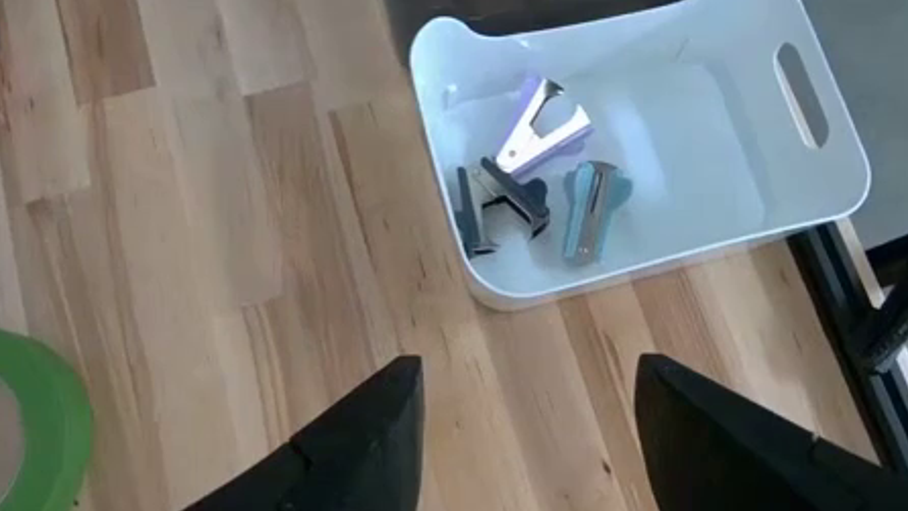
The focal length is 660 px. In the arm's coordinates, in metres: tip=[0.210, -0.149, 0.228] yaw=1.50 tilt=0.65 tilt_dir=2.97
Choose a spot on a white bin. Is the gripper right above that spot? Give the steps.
White bin: at (678, 72)
Where the gripper would land: (460, 434)
Error right in the image ≈ 0.126 m
Error up in the image ≈ 0.209 m
Image right, in the arm's axes = (cos(yaw), sin(yaw)) = (cos(1.50), sin(1.50)) = (0.071, 0.997)
Image up, in the arm's axes = (-sin(yaw), cos(yaw)) = (-0.997, 0.071)
Move = error right × image right + error up × image up = 0.126 × (0.071, 0.997) + 0.209 × (-0.997, 0.071) = (-0.199, 0.140) m
Goal = tip + move = (0.210, -0.149) + (-0.199, 0.140) = (0.011, -0.009) m
Length of the move = √((-0.199)² + 0.140²) = 0.243 m
Lined up (within 0.02 m)? 0.243 ≥ 0.02, so no
